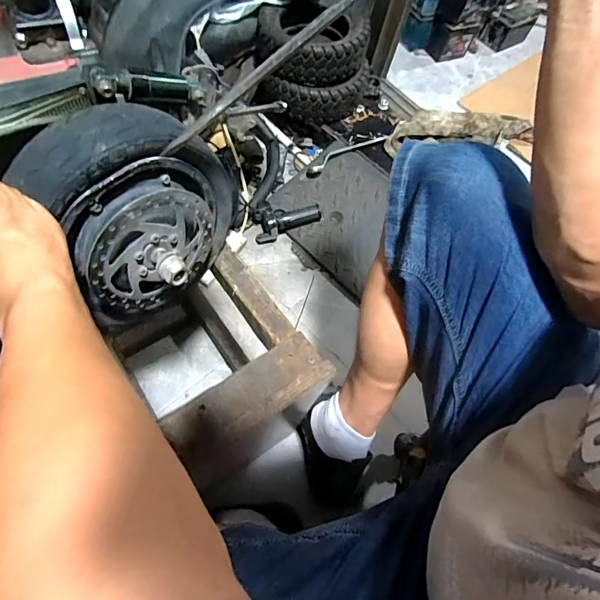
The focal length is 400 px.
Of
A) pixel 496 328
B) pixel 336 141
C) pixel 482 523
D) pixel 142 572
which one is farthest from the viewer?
pixel 336 141

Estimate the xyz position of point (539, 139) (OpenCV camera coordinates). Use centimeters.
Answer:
(18.4, -12.3, 31.8)

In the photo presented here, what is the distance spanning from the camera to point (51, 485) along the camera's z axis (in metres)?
0.143

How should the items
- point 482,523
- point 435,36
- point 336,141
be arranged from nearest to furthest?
point 482,523 < point 336,141 < point 435,36

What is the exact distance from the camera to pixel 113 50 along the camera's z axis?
0.441 metres

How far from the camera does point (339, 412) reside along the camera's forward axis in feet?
1.929

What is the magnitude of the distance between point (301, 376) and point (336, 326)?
0.409 meters

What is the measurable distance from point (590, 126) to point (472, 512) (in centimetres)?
27.4

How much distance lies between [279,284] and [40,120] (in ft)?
1.752

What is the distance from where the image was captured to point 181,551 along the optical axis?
143 mm

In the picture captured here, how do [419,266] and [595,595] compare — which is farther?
[419,266]

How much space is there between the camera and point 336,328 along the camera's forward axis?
0.827 meters

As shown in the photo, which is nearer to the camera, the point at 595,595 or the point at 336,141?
the point at 595,595

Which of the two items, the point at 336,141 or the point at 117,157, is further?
the point at 336,141

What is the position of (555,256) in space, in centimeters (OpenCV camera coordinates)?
(21.7, -3.7, 35.1)

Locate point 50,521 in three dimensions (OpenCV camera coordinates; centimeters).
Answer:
(-8.5, 7.6, 13.2)

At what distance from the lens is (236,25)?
91.9 cm

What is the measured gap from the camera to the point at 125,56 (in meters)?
0.450

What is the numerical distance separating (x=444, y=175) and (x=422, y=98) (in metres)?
0.881

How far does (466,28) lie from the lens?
1.169m

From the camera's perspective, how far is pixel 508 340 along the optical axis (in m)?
0.391

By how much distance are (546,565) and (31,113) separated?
53.3 cm

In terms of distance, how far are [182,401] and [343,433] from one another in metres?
0.308
